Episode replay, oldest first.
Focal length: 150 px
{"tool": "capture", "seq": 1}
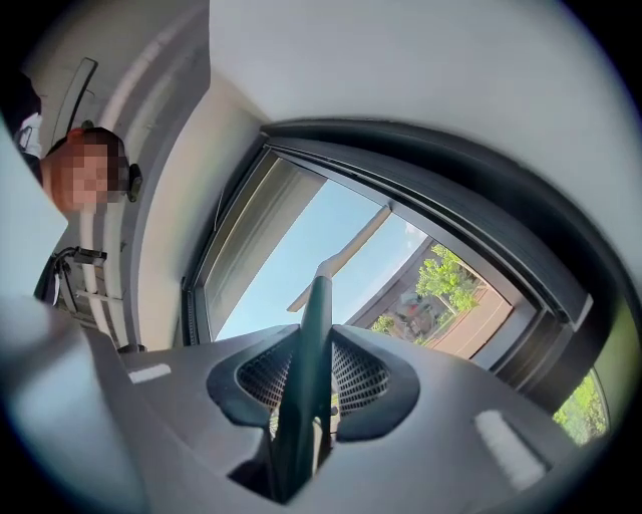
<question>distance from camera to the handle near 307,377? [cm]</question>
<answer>7.7</answer>
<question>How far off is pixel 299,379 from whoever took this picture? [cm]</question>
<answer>7.6</answer>
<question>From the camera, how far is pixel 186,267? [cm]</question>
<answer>66.8</answer>
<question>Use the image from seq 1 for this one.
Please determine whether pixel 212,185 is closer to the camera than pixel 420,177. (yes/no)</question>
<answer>No</answer>
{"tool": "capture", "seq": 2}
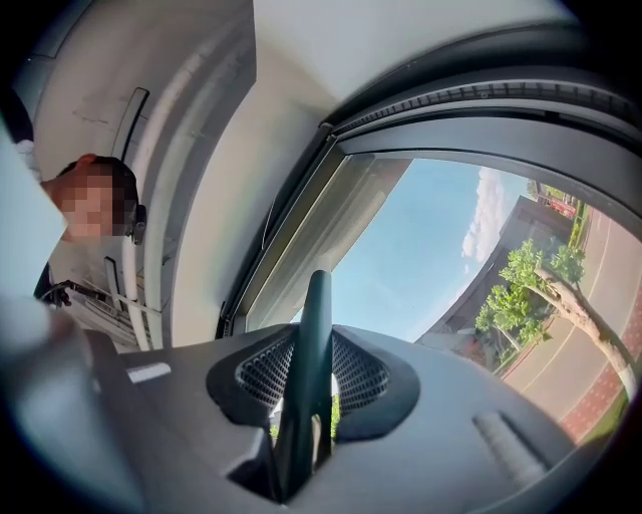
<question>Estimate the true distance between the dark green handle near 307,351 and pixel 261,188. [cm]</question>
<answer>51.8</answer>
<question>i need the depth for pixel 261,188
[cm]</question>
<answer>47.6</answer>
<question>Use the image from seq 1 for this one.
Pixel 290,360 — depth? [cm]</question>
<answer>9.2</answer>
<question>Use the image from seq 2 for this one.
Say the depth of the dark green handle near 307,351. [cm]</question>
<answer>9.1</answer>
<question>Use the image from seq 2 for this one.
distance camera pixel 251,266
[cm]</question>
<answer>47.4</answer>
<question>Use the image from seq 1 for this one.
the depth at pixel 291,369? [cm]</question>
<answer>8.4</answer>
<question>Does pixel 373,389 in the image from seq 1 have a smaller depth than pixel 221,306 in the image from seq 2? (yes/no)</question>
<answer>Yes</answer>
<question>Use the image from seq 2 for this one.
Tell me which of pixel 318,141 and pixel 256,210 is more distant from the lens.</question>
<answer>pixel 256,210</answer>
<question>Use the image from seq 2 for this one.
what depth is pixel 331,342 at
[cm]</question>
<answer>9.9</answer>
